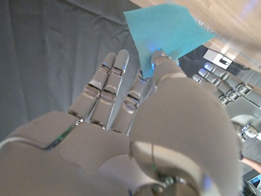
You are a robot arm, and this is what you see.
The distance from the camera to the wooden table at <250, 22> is 178 mm.
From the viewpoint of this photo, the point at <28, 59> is 444 mm away.
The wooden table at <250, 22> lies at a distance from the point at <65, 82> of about 581 mm.
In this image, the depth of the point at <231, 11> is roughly 171 mm.
